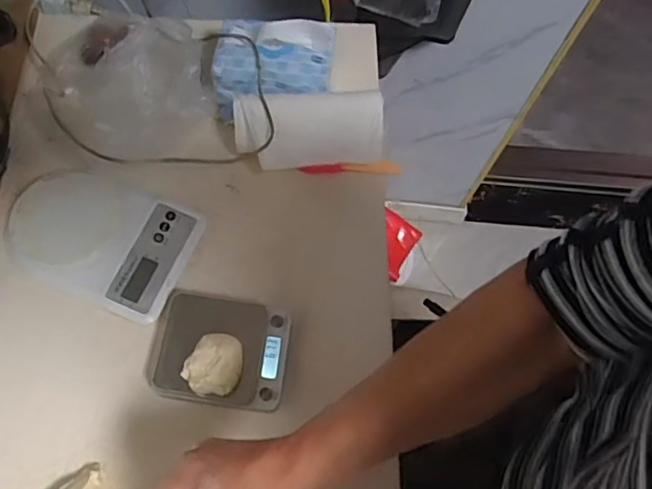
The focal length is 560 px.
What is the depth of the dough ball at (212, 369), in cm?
54.0
